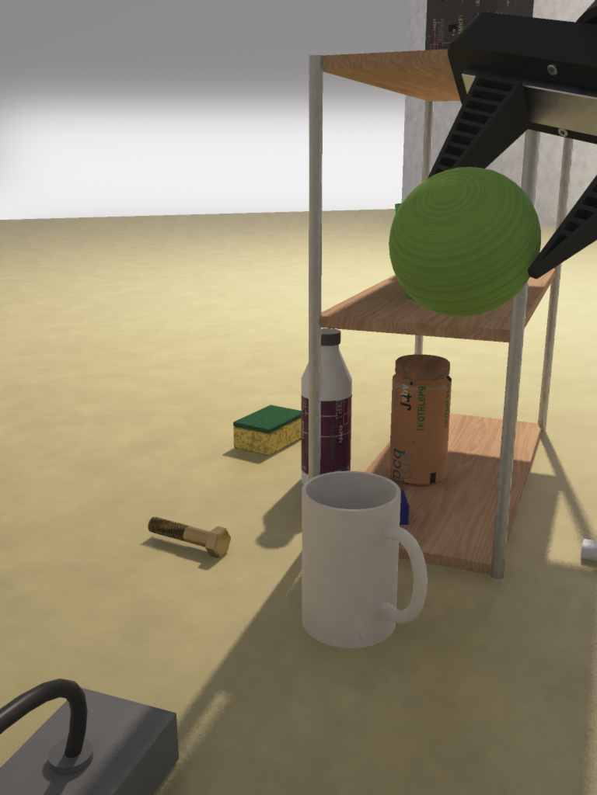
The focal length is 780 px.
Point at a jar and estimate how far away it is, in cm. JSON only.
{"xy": [420, 420], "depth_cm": 83.5}
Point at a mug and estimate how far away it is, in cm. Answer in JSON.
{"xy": [355, 560], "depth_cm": 57.5}
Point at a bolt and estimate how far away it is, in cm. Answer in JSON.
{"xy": [193, 536], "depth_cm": 74.0}
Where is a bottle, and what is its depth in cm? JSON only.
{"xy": [330, 409], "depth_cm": 85.3}
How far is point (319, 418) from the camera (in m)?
0.720
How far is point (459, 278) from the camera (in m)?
0.297
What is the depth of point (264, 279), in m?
2.411
